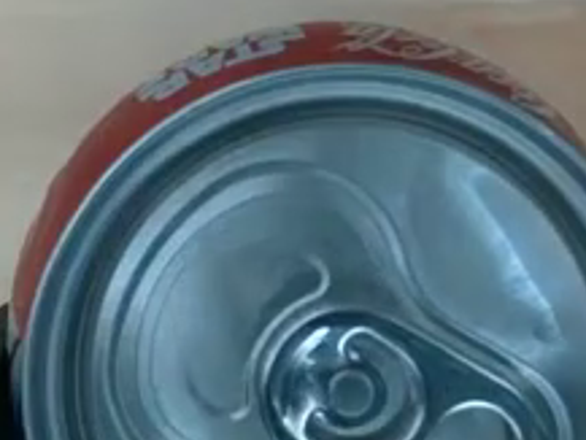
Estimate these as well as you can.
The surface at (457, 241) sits 7.8 cm from the camera.
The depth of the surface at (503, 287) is 7.9 cm.
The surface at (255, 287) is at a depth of 7.9 cm.
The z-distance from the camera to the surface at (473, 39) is 19.5 cm.
